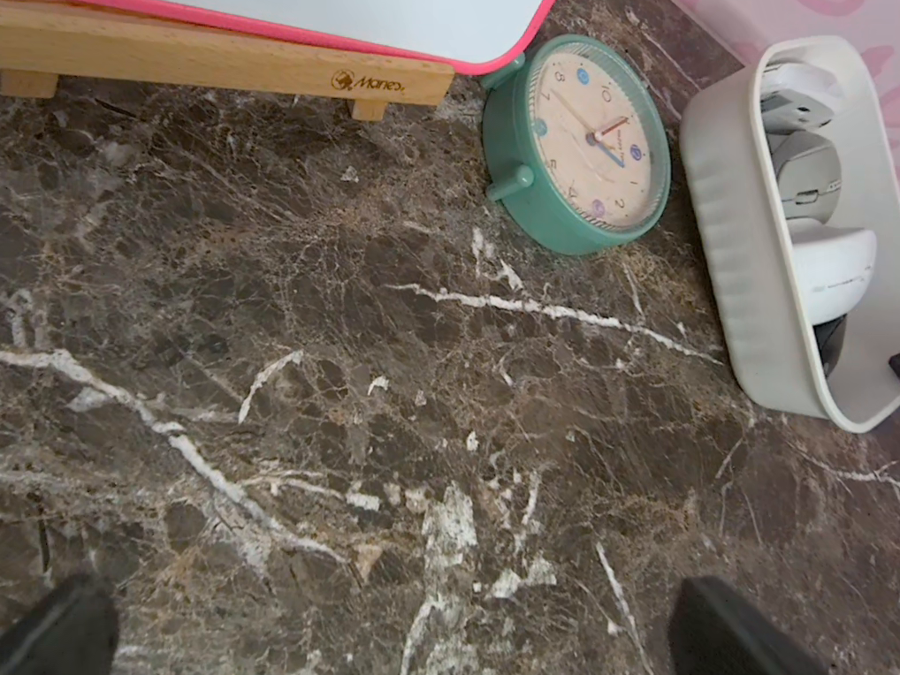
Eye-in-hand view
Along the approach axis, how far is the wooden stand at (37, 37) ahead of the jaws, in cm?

14.5 cm.

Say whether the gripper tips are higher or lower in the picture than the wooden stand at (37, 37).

Lower.

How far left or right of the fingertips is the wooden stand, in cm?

Left: 11.7 cm.

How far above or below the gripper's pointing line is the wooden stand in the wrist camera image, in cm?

Up: 6.4 cm.

